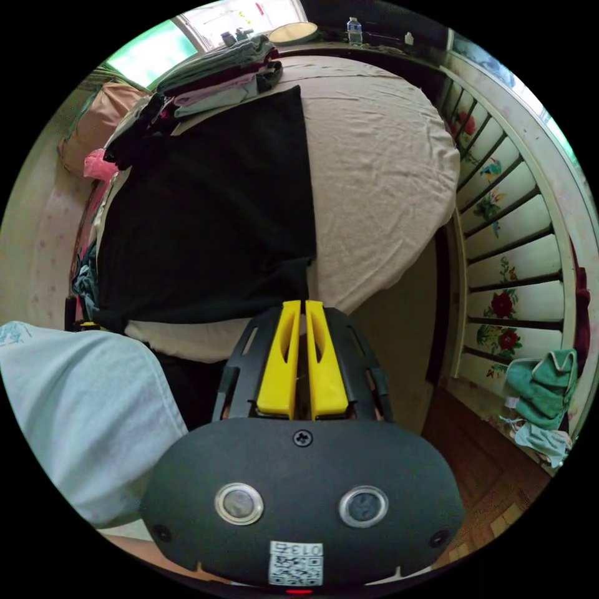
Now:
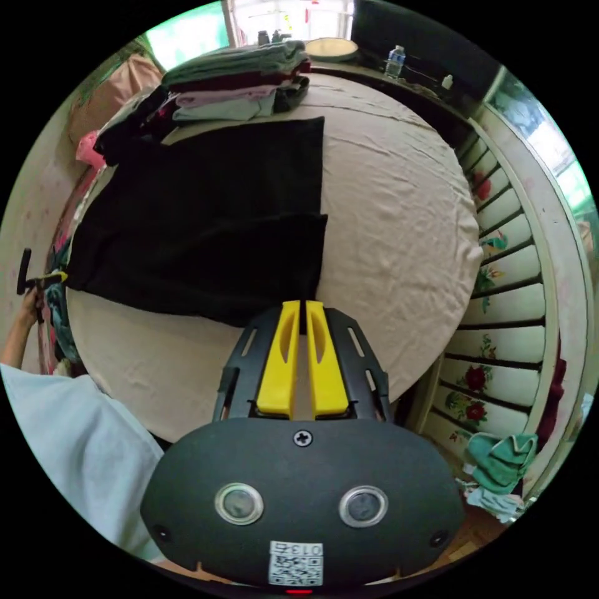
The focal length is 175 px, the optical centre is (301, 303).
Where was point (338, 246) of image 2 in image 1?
[325, 157]
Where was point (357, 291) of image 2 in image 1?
[346, 181]
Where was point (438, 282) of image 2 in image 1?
[418, 172]
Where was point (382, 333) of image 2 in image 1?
[375, 207]
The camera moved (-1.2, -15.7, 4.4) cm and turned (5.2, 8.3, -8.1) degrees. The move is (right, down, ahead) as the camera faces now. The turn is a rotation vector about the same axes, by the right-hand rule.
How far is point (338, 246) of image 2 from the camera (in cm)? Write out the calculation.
Same point in image 1: (325, 157)
Lens distortion: too large to triangulate
Estimated depth ≈ 24.4 cm
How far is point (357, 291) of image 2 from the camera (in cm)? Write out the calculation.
Same point in image 1: (346, 181)
Lens distortion: too large to triangulate
Estimated depth ≈ 23.5 cm
